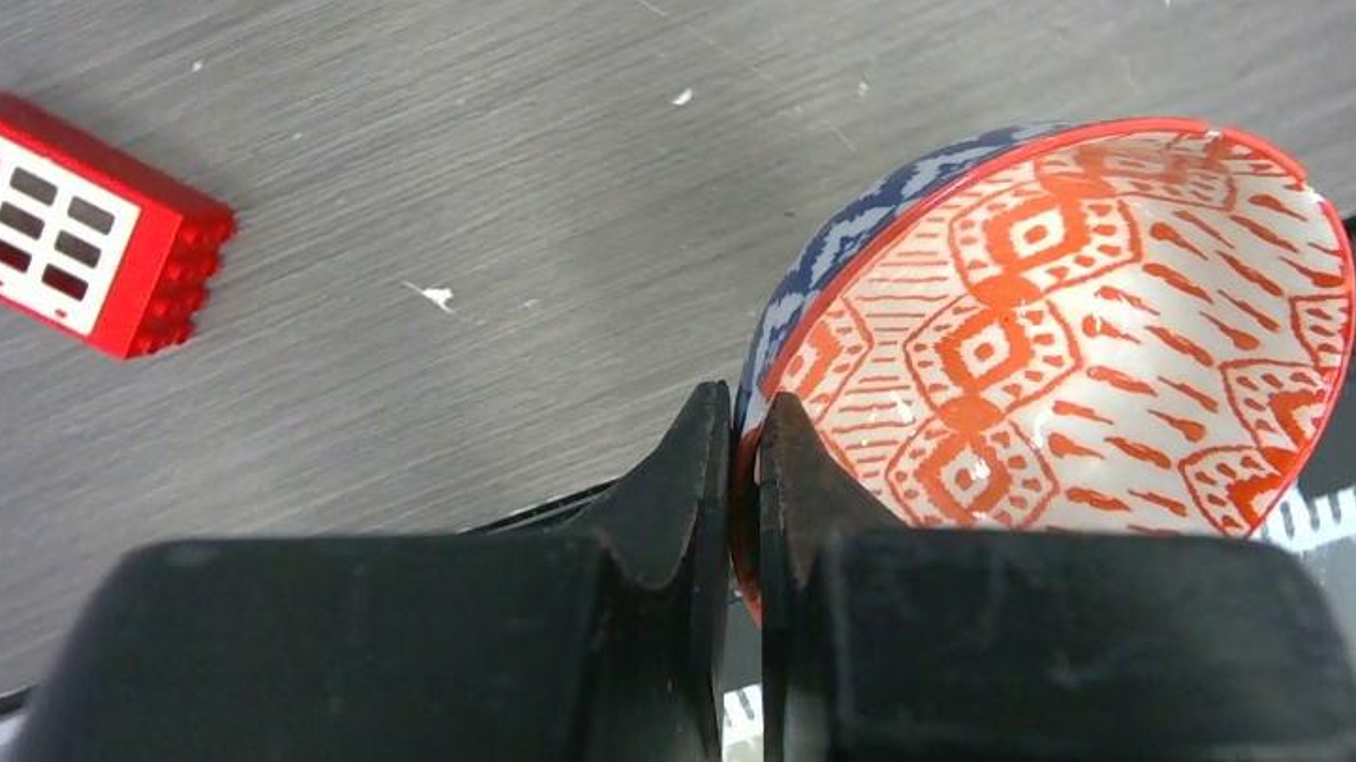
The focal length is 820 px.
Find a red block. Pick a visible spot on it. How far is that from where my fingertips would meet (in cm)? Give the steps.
Where the fingertips would meet: at (740, 413), depth ≈ 14.9 cm
Red block: at (93, 236), depth ≈ 29.6 cm
Forward = object depth - fingertip depth = 29.6 - 14.9 = 14.7 cm
Right of the fingertips ≈ -24.1 cm
Down from the fingertips ≈ -4.7 cm
Straight-line distance = √(forward² + right² + down²) = √(14.7² + (-24.1)² + (-4.7)²) = 28.6 cm
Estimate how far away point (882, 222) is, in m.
0.11
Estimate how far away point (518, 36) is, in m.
0.31
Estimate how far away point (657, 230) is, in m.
0.33
